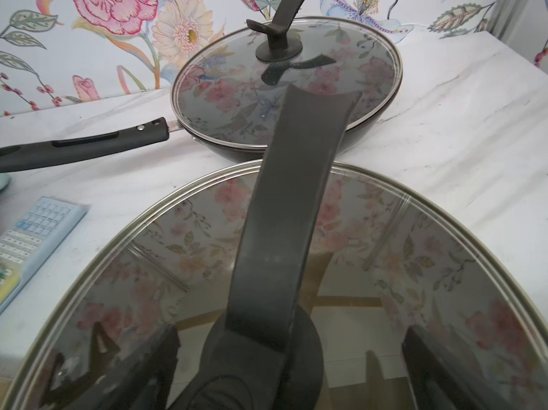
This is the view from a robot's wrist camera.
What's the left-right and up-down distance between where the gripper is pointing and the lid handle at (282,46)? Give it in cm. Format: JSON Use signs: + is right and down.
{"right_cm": -1.2, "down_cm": -11.9}
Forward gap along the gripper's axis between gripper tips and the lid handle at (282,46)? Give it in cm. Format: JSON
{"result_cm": 28.3}
